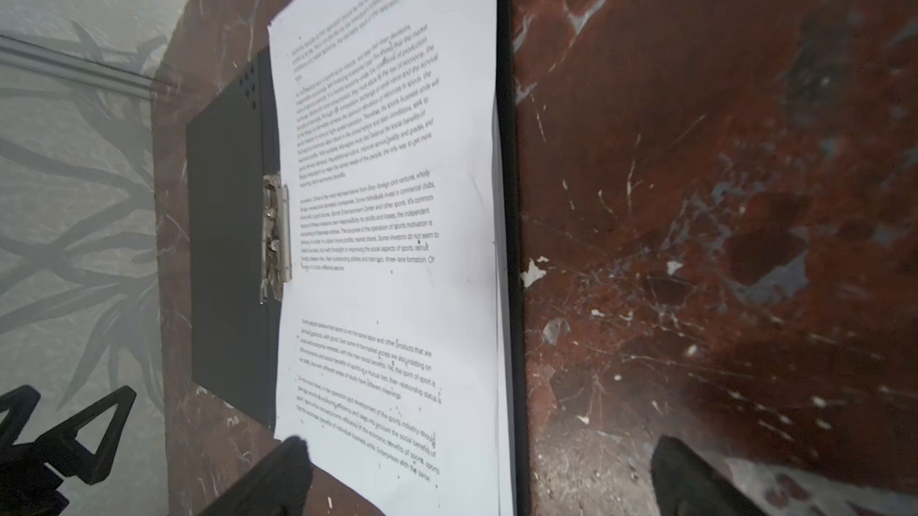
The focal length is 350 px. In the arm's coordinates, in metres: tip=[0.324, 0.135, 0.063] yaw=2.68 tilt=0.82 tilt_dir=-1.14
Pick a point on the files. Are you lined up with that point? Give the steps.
Files: pixel (390, 210)
Spot straight below the gripper: (559, 394)
Error right in the picture ≈ -0.097 m
Error up in the picture ≈ 0.074 m
Picture right, in the arm's axes = (cos(yaw), sin(yaw)) = (cos(2.68), sin(2.68)) = (-0.895, 0.445)
Picture up, in the arm's axes = (-sin(yaw), cos(yaw)) = (-0.445, -0.895)
Move = error right * picture right + error up * picture up = -0.097 * (-0.895, 0.445) + 0.074 * (-0.445, -0.895) = (0.054, -0.109) m
Goal = tip + move = (0.324, 0.135) + (0.054, -0.109) = (0.378, 0.026) m
Distance to move = sqrt(0.054^2 + (-0.109)^2) = 0.122 m
Lined up (within 0.02 m)? 0.122 >= 0.02, so no
